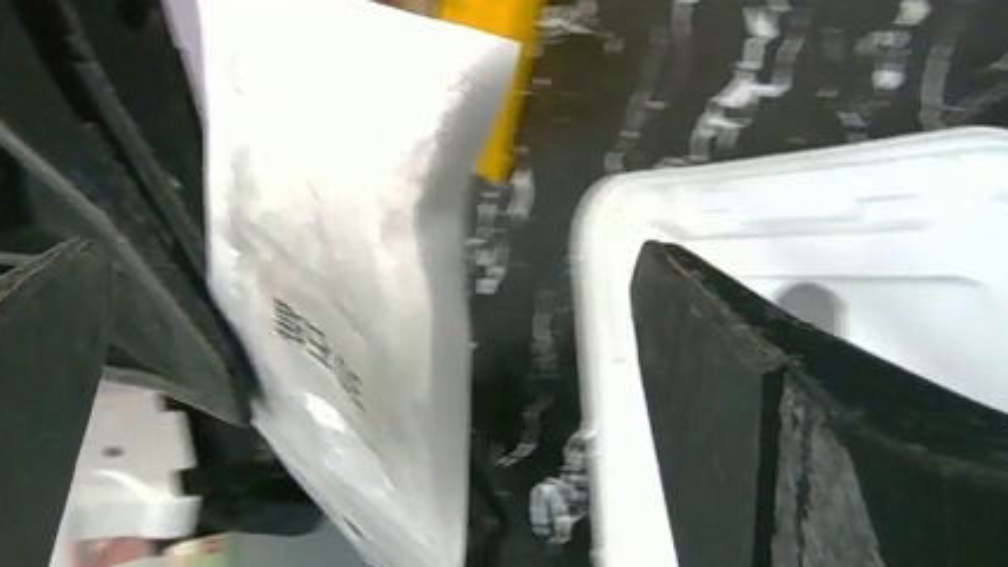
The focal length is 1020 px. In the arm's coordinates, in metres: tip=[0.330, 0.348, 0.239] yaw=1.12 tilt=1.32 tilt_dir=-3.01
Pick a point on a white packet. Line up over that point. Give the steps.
White packet: at (352, 201)
Where the gripper would land: (367, 260)
Error right in the picture ≈ 0.014 m
Error up in the picture ≈ 0.008 m
Picture right, in the arm's axes = (cos(yaw), sin(yaw)) = (cos(1.12), sin(1.12)) = (0.436, 0.900)
Picture up, in the arm's axes = (-sin(yaw), cos(yaw)) = (-0.900, 0.436)
Move = error right × picture right + error up × picture up = 0.014 × (0.436, 0.900) + 0.008 × (-0.900, 0.436) = (-0.001, 0.016) m
New position = tip + move = (0.330, 0.348) + (-0.001, 0.016) = (0.329, 0.364) m
Distance to move = √((-0.001)² + 0.016²) = 0.016 m
Lined up to begin with (within 0.02 m)? 0.016 < 0.02, so yes
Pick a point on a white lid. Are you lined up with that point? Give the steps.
White lid: at (882, 271)
Where the gripper would land: (367, 260)
Error right in the picture ≈ -0.086 m, after correcting for the viewing angle (in raw pixels, the point is right of the landing spot)
Error up in the picture ≈ -0.014 m
Picture right, in the arm's axes = (cos(yaw), sin(yaw)) = (cos(1.12), sin(1.12)) = (0.436, 0.900)
Picture up, in the arm's axes = (-sin(yaw), cos(yaw)) = (-0.900, 0.436)
Move = error right × picture right + error up × picture up = -0.086 × (0.436, 0.900) + (-0.014) × (-0.900, 0.436) = (-0.025, -0.084) m
New position = tip + move = (0.330, 0.348) + (-0.025, -0.084) = (0.305, 0.264) m
Distance to move = √((-0.025)² + (-0.084)²) = 0.088 m
Lined up (within 0.02 m)? 0.088 ≥ 0.02, so no
